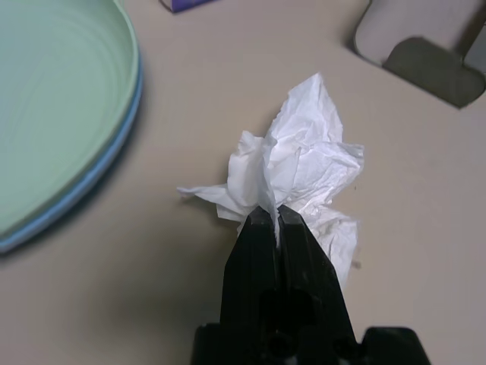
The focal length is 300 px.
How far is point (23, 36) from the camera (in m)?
0.181
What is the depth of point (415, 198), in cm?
15.5
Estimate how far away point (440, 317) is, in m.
0.130
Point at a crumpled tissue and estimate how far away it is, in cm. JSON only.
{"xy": [304, 171], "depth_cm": 12.5}
